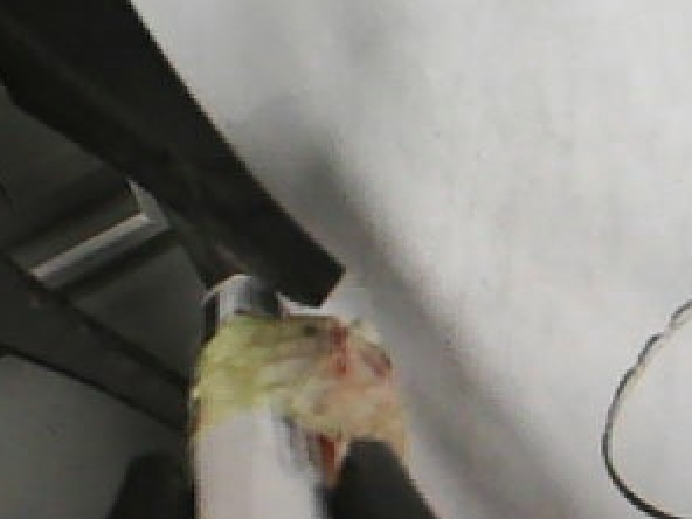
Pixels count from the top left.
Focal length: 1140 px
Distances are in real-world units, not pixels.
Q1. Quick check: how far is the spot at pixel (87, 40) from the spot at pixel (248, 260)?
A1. about 0.040 meters

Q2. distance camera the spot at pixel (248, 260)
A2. about 0.158 meters

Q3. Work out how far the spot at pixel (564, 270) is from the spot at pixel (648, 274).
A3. about 0.021 meters

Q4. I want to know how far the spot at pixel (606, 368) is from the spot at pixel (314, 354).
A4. about 0.130 meters

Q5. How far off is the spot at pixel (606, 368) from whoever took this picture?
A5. about 0.250 meters

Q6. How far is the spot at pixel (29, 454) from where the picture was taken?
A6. about 1.411 meters

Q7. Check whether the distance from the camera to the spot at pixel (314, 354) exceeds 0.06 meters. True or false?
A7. true

